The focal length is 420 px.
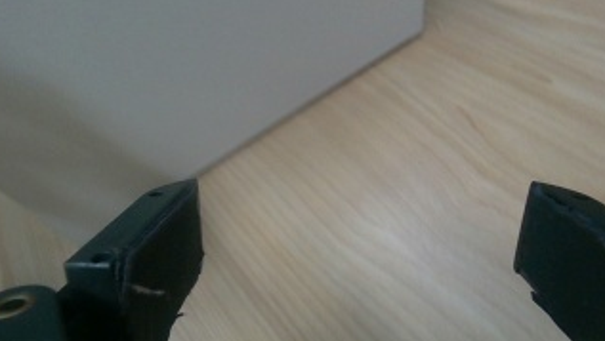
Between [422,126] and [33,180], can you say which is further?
[422,126]

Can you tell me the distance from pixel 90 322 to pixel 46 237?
0.721ft

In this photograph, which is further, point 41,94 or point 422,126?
point 422,126

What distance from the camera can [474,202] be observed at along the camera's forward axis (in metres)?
0.22

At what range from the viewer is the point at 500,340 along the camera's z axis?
17.3 cm

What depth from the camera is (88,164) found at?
216mm

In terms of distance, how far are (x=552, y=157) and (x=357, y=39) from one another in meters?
0.14

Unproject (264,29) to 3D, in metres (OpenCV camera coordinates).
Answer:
(-0.021, -0.077, 0.231)

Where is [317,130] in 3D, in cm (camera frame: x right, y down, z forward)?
(1.0, -2.6, 27.1)

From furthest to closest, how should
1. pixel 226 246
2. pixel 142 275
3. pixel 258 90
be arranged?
pixel 258 90 > pixel 226 246 > pixel 142 275

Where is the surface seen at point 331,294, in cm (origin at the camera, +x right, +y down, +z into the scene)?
(1.4, 6.1, 20.0)

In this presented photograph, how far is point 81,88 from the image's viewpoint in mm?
192

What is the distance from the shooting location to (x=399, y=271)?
201 mm

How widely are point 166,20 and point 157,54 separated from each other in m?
0.02

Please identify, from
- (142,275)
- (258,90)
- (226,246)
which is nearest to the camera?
(142,275)

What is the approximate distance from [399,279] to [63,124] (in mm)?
174

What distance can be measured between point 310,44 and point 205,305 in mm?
162

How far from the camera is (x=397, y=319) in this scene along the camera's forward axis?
0.613 feet

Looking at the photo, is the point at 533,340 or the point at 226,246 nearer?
the point at 533,340

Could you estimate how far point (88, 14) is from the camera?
0.578ft

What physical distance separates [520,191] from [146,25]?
204 mm

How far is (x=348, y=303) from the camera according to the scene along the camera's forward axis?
195 millimetres

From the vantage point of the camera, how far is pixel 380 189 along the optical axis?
23.3 cm
